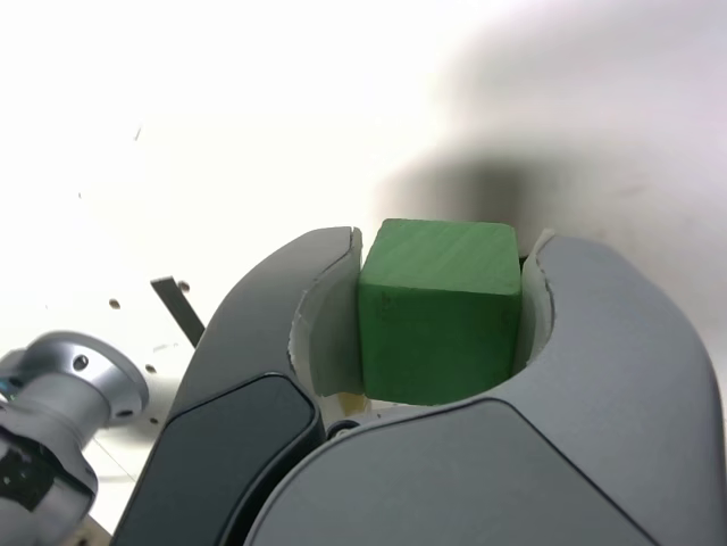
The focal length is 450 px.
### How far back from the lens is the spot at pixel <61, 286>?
About 32.9 centimeters.

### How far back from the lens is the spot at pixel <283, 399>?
About 7.1 centimeters.

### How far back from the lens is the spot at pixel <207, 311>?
About 32.3 centimeters.

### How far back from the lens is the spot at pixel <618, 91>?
About 21.0 centimeters.

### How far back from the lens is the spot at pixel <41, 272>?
About 32.4 centimeters.

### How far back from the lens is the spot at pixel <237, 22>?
About 21.6 centimeters.

